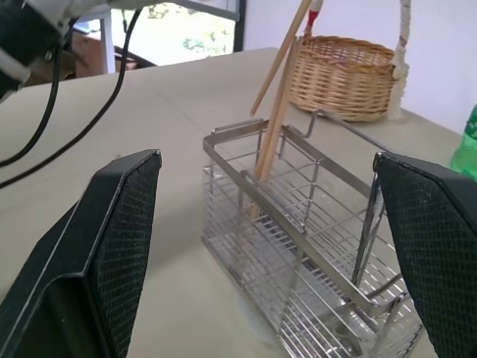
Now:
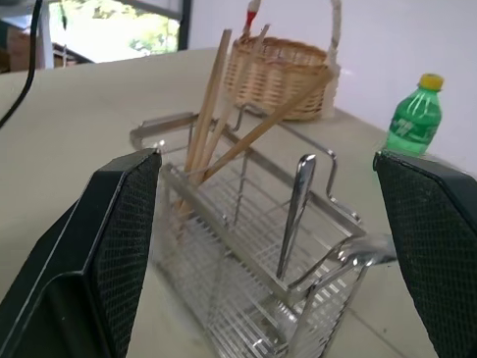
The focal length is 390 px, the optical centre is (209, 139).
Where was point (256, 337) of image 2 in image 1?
[331, 345]
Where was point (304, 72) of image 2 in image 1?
[370, 72]
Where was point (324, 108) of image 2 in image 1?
[390, 109]
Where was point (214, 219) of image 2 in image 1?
[289, 225]
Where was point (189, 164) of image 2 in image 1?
[260, 169]
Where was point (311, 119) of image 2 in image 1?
[376, 120]
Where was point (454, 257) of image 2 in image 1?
on the gripper
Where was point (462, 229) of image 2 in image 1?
on the gripper
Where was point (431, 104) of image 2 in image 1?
out of view
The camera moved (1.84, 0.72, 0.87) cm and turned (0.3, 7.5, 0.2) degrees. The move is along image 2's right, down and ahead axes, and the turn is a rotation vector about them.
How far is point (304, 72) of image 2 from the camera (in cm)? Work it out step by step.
In image 1: (370, 72)
Lens distortion: small
Without the rotation = (370, 72) rotated by (-0.3, -7.5, -0.2) degrees = (313, 77)
Shift in x = 313 - 304 = 9 px, too small to triangulate
Estimated depth ~ 66.2 cm
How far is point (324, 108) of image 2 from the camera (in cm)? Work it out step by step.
In image 1: (390, 109)
Lens distortion: small
Without the rotation = (390, 109) rotated by (-0.3, -7.5, -0.2) degrees = (331, 112)
Shift in x = 331 - 324 = 7 px, too small to triangulate
Estimated depth ~ 74.8 cm
